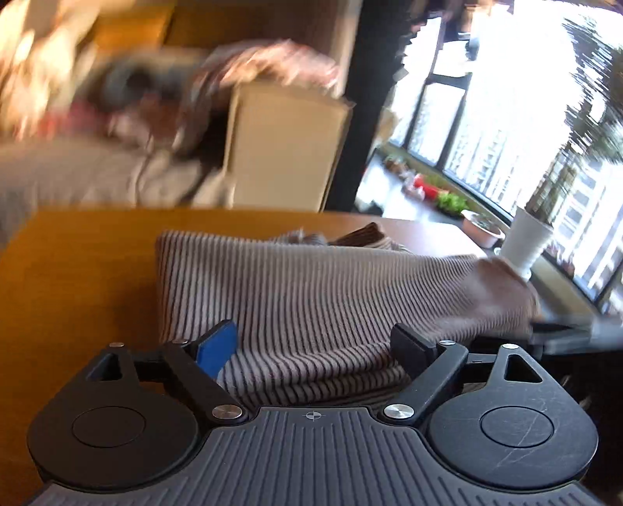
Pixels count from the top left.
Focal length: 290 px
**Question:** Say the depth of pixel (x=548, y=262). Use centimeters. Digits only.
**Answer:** 150.4

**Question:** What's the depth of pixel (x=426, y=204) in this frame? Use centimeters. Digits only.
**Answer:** 227.8

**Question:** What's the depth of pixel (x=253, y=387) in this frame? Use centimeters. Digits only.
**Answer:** 12.1

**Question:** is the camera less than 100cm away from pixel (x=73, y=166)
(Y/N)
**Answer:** Y

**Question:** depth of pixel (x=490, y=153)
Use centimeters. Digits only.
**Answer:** 212.9

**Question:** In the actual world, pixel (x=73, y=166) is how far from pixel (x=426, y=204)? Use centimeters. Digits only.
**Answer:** 236.2

